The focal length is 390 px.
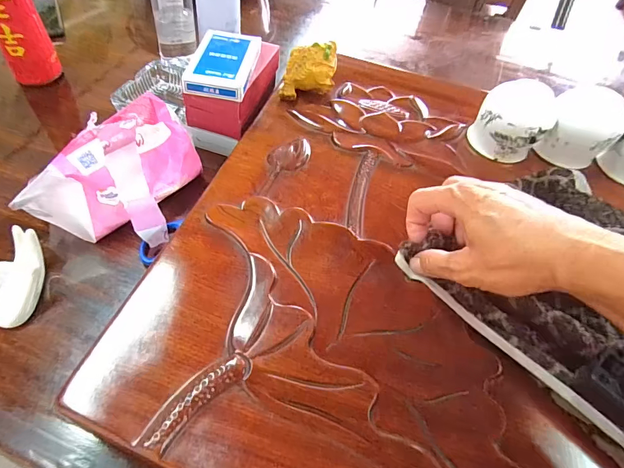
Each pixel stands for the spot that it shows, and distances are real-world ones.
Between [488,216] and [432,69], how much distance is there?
1.565 feet

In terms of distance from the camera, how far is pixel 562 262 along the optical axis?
0.777 ft

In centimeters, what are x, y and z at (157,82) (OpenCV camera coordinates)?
(-22.2, -21.8, 52.2)

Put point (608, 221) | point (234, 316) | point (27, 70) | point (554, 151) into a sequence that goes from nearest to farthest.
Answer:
point (234, 316)
point (608, 221)
point (554, 151)
point (27, 70)

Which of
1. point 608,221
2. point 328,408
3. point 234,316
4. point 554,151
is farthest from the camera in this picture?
point 554,151

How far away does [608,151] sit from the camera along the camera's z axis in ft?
1.44

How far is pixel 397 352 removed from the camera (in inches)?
11.86

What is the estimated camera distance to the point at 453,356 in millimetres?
306

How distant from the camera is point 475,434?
0.28 m

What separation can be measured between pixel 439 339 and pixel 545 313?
0.258 feet

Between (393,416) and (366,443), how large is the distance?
0.092 ft

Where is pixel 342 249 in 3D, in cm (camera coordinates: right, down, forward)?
(2.4, 1.3, 34.4)

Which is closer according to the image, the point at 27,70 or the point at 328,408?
the point at 328,408

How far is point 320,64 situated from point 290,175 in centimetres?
14.5

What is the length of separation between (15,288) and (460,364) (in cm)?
37.1

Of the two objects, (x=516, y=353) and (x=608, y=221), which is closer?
(x=516, y=353)

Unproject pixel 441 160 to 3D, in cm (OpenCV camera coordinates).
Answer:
(13.4, -7.9, 42.3)

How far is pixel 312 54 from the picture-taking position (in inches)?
17.12

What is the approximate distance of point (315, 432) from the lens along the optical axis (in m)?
0.25

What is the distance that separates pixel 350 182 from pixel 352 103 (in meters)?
0.13

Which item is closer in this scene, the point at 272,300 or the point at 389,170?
the point at 272,300

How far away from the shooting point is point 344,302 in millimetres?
317

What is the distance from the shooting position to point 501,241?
25.9cm
